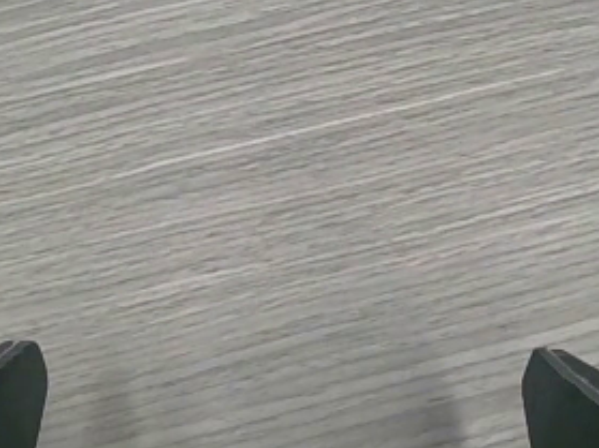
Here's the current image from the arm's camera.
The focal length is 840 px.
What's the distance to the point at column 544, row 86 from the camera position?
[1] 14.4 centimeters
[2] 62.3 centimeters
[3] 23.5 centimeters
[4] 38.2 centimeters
3
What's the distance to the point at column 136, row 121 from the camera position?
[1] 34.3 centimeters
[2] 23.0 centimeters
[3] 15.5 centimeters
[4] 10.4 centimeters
2
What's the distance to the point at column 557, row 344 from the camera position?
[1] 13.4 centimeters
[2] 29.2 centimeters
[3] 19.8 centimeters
3
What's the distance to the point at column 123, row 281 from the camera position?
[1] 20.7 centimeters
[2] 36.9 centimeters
1
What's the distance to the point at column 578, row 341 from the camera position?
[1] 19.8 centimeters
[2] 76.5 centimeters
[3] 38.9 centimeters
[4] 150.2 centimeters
1
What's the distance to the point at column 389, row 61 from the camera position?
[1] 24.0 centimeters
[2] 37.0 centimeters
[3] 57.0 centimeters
1
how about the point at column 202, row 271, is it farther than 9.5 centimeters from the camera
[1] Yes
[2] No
1
